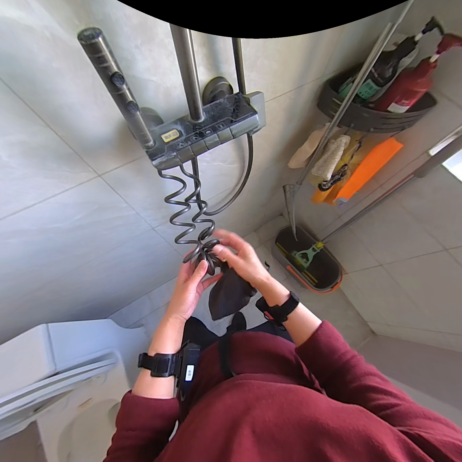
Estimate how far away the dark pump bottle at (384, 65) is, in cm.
45.8
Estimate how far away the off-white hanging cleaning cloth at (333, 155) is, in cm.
64.7
